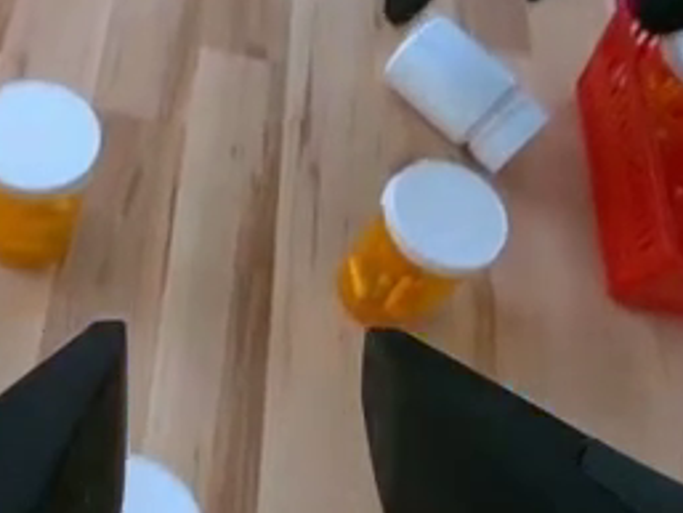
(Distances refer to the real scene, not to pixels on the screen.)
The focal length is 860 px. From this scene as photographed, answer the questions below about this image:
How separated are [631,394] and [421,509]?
0.326 metres

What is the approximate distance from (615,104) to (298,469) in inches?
9.09

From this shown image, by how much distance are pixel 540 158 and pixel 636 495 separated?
1.267 feet

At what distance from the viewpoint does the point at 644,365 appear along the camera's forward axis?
0.405m

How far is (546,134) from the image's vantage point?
1.487 ft

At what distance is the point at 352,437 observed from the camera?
0.340 metres

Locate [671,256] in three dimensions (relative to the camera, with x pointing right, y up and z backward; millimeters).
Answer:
(128, 1, -373)

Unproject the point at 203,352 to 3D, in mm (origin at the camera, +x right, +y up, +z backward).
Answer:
(-54, -37, -333)

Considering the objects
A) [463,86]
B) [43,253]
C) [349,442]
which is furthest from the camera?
[463,86]

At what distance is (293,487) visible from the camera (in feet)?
1.057

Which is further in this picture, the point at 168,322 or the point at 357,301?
the point at 357,301

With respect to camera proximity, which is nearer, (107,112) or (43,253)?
(43,253)

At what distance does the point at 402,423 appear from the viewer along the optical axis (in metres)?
0.095

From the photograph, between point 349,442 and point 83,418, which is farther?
point 349,442

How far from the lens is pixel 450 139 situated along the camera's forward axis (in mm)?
423

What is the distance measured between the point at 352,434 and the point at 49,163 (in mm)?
156

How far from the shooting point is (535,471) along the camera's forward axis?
0.240ft

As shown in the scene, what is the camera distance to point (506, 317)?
39.2 cm

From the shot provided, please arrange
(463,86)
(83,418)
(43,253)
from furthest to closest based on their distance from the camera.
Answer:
(463,86) > (43,253) > (83,418)

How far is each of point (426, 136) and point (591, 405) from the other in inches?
5.53

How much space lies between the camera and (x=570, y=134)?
0.459m

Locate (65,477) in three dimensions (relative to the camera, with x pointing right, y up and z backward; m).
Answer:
(-0.022, -0.018, -0.068)

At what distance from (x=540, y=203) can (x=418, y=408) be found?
35.1cm
